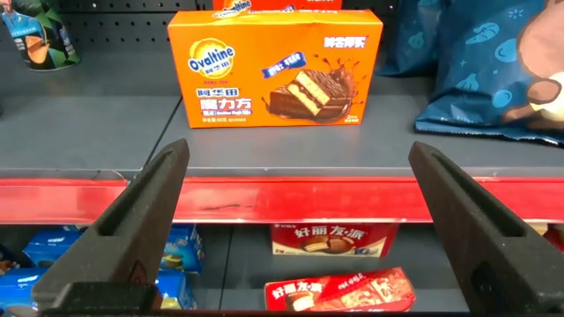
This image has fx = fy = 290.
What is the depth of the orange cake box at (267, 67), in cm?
30.2
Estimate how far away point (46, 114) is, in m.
0.345
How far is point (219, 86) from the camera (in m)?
0.305
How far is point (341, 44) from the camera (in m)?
0.288
